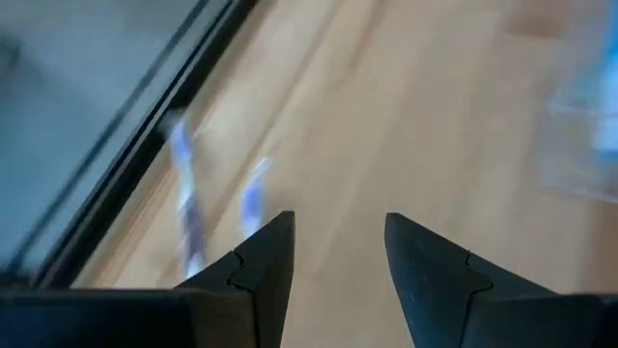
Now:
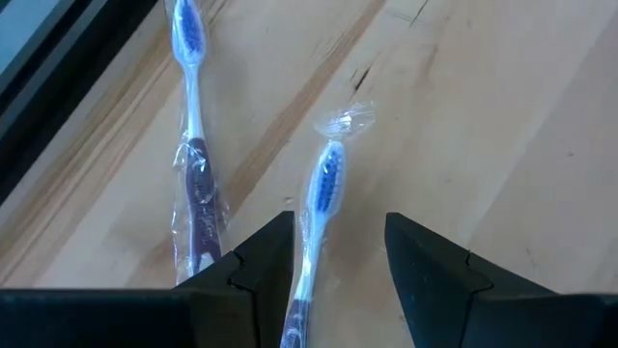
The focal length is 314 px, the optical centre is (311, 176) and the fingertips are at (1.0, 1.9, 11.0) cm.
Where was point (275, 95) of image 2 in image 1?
[230, 169]
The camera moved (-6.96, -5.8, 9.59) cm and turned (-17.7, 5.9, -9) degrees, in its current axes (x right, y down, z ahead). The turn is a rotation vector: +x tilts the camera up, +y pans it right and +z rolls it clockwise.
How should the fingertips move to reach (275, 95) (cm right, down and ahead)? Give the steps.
Same point in image 1: (230, 169)
Lens distortion: small
Without the rotation = (230, 169) rotated by (17.7, -5.9, 9) degrees = (198, 49)
Shift in x = 198 - 275 = -77 px
Pixels from centre = 198 - 311 = -113 px
Depth = (focal length · move right - pixels from centre · move ahead) / shift = (314 · (-6.96) - (-113) · 9.59) / (-77) = (-2185.44 - (-1083.67)) / (-77) = -1101.77 / (-77) = 14.3 cm
Right of the camera = (x - centre x) · depth / focal length = (275 - 311) · 14.3 / 314 = -1.6 cm
Down from the camera = (y - centre y) · depth / focal length = (95 - 176) · 14.3 / 314 = -3.7 cm
From the fingertips = (right, down, depth) - fingertips = (-1.6, -3.7, 14.3) - (1.0, 1.9, 11.0) = (-2.6, -5.6, 3.3) cm
Would the fingertips close on that exact spot? no
